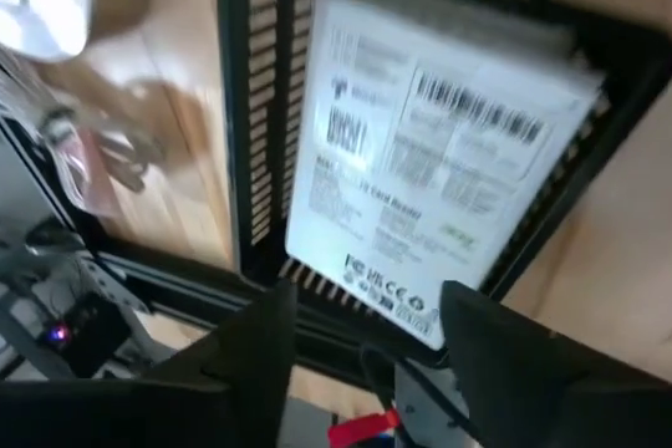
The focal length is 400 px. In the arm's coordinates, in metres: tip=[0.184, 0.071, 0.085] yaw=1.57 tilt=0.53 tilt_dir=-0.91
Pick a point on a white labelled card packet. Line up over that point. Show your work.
White labelled card packet: pixel (442, 187)
Where the gripper would land: (422, 198)
Offset right in the image ≈ 0.006 m
Offset up in the image ≈ 0.007 m
Image right, in the arm's axes = (cos(yaw), sin(yaw)) = (cos(1.57), sin(1.57)) = (0.001, 1.000)
Image up, in the arm's axes = (-sin(yaw), cos(yaw)) = (-1.000, 0.001)
Move = offset right · image right + offset up · image up = 0.006 · (0.001, 1.000) + 0.007 · (-1.000, 0.001) = (-0.007, 0.006) m
Goal = tip + move = (0.184, 0.071) + (-0.007, 0.006) = (0.177, 0.077) m
Distance to move = √((-0.007)² + 0.006²) = 0.009 m
Lined up before the move (within 0.02 m)? 0.009 < 0.02, so yes
